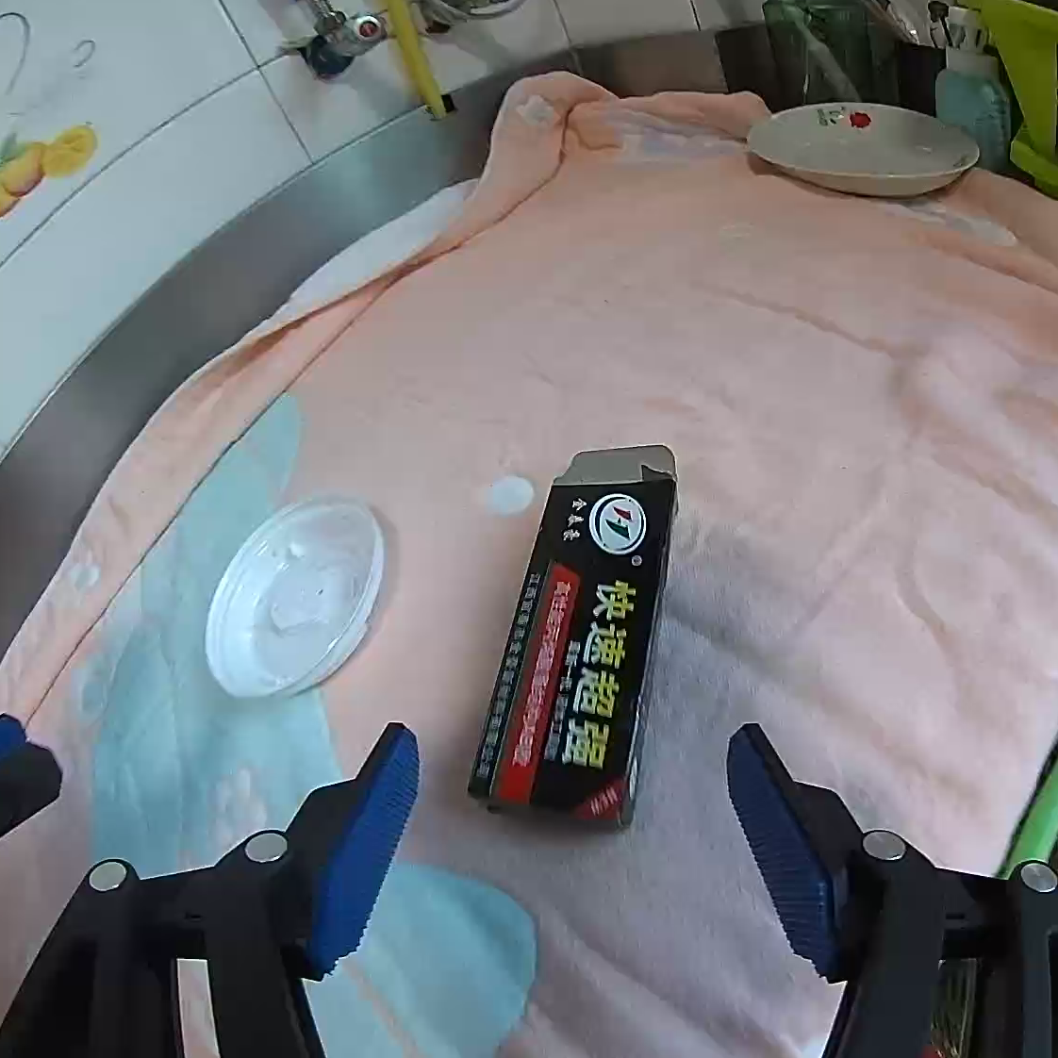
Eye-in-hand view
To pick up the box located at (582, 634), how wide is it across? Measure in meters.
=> 0.042m
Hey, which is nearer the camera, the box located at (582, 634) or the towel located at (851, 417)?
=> the box
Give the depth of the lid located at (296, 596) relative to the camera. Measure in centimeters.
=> 23.4cm
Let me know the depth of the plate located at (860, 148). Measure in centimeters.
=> 30.7cm
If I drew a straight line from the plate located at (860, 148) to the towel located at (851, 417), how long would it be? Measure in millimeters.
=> 315mm
